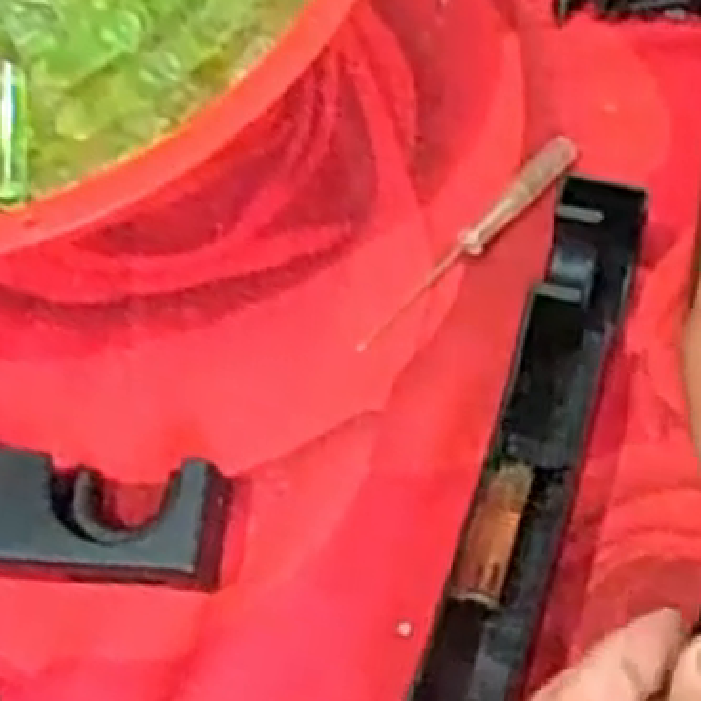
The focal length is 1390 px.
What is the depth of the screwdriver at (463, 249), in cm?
39.0
